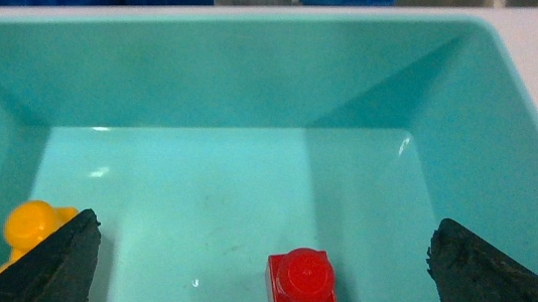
How much more must the gripper move forward for its fingers to be level with the pale turquoise blue box near column 203, row 76, in cm? Roughly is fine. Format: JSON

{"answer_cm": 16}

Would you say the red block near column 302, row 287 is less than 6 cm from the gripper's fingertips? Format: JSON

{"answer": false}

Is the pale turquoise blue box near column 203, row 76 left or right of the gripper, and by how much, in cm? Roughly is fine. Format: JSON Count right as positive.

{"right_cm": -3}

